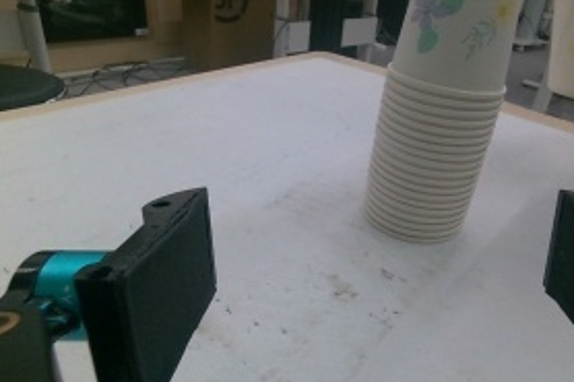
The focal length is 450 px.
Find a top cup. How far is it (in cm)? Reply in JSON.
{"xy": [455, 44], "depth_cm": 23.3}
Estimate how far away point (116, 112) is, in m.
0.413
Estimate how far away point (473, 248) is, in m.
0.294
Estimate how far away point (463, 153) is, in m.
0.263
